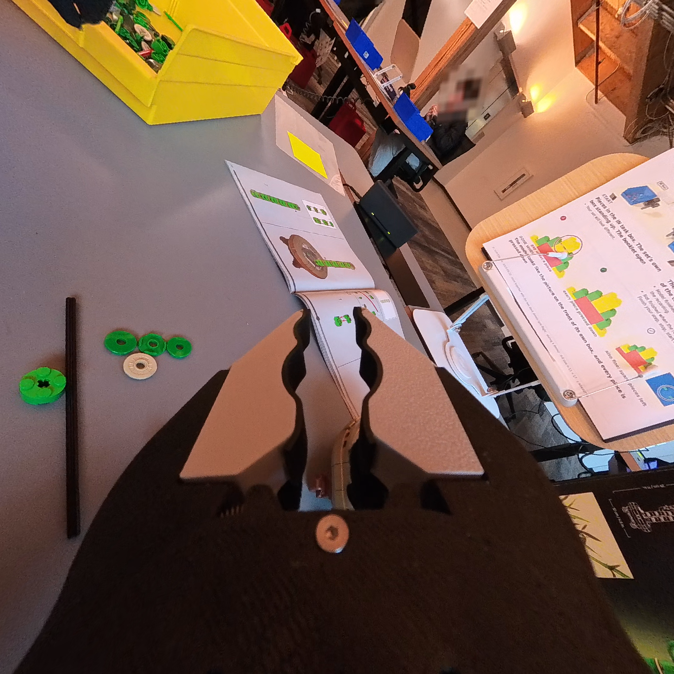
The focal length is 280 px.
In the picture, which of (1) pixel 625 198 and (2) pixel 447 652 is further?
(1) pixel 625 198

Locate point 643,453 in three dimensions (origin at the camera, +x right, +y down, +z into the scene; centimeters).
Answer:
(143.4, 54.5, 132.4)

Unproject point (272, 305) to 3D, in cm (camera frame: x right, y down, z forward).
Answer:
(-6.4, -3.1, 28.3)

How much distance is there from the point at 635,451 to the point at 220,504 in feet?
6.277

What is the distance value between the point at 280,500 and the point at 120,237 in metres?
0.224

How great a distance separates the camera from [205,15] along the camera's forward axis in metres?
0.419

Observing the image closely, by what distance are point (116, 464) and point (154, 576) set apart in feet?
0.456

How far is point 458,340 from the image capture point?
0.572 meters

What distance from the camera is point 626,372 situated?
12.89 inches

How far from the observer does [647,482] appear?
251 millimetres

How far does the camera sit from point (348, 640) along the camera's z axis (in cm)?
3.9

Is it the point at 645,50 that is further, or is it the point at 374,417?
the point at 645,50

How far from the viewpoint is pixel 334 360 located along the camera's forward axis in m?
0.297

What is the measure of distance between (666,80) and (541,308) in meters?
6.665

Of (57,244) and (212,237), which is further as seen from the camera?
(212,237)

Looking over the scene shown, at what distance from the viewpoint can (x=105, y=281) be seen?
0.621 feet

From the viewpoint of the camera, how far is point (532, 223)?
15.67 inches

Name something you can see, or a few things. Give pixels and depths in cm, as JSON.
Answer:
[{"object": "open booklet", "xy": [302, 240], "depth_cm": 37.3}, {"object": "white disc", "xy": [140, 365], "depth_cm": 17.8}]
